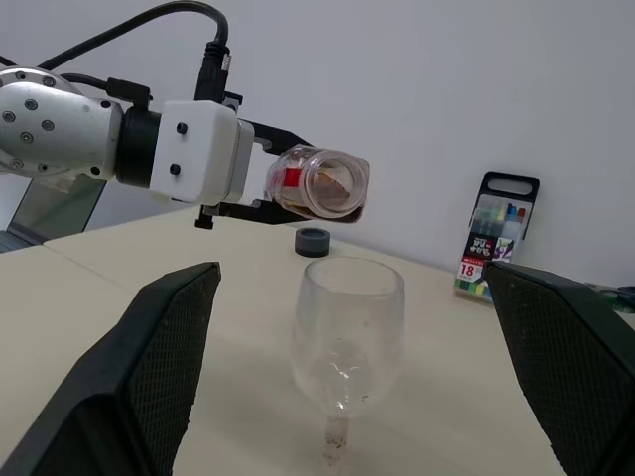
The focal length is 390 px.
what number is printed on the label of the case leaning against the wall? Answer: The label has the number 18 on it.
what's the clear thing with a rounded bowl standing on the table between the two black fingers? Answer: a clear wine glass
Which is at a greater distance from the camera, the surface at x=225, y=74 or the marker pack at x=494, y=241? Answer: marker pack at x=494, y=241
How far from the camera would you say the surface at x=502, y=245 is? (in mm) Roughly is fine. Leave out the unit. Answer: 554
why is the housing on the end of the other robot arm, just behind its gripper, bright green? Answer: It isn't green, that housing is white.
